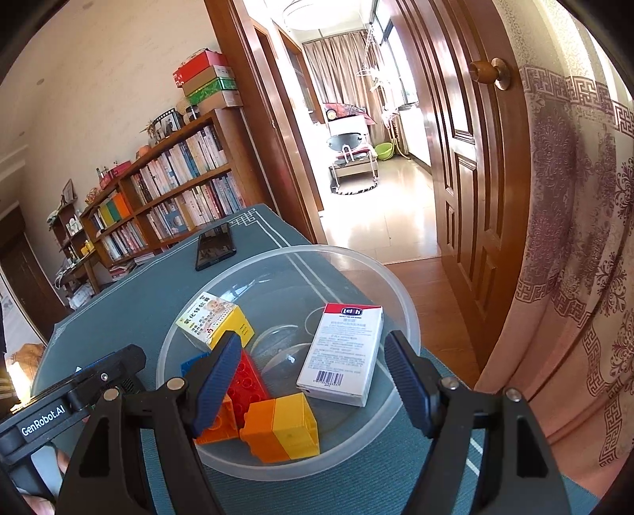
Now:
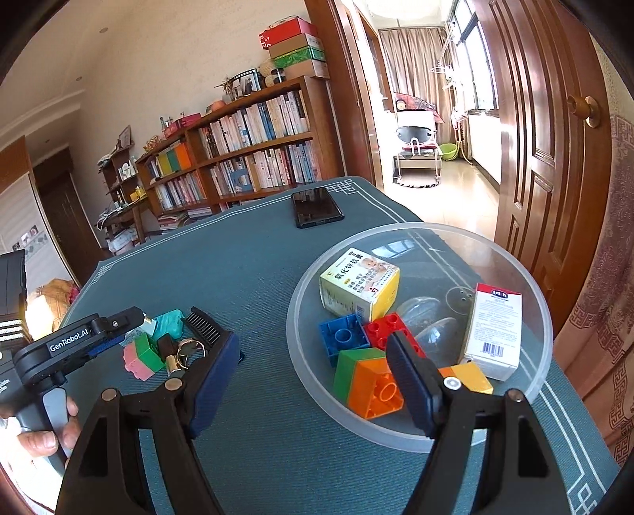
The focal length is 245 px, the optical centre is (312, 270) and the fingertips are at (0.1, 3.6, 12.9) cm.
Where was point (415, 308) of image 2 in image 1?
[271, 338]
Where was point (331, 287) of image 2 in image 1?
[184, 331]
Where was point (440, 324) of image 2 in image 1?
[294, 350]
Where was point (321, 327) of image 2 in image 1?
[181, 366]
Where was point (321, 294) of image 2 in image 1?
[186, 336]
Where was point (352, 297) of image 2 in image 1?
[196, 338]
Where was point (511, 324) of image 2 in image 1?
[359, 345]
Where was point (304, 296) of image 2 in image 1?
[172, 341]
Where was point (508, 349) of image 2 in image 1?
[349, 376]
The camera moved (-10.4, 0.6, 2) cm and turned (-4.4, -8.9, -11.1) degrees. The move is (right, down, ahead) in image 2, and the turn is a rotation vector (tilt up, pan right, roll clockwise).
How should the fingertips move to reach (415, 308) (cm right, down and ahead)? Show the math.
In image 1: (271, 338)
Lens distortion: too large to triangulate
Estimated depth: about 20.1 cm
Right of the camera: about 9.1 cm
Down from the camera: about 3.4 cm
From the fingertips = (right, down, depth) - fingertips = (9.1, 3.4, 20.1) - (0.1, 3.6, 12.9) = (9.0, -0.2, 7.2) cm
Between the fingers? no
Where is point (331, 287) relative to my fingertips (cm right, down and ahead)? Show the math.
In image 1: (184, 331)
Lens distortion: too large to triangulate
Estimated depth: about 19.0 cm
Right of the camera = (x - centre x) * depth / focal length = (331 - 312) * 19.0 / 245 = 1.5 cm
Down from the camera = (y - centre y) * depth / focal length = (287 - 270) * 19.0 / 245 = 1.3 cm
From the fingertips = (right, down, depth) - fingertips = (1.5, 1.3, 19.0) - (0.1, 3.6, 12.9) = (1.4, -2.3, 6.1) cm
Between the fingers? no
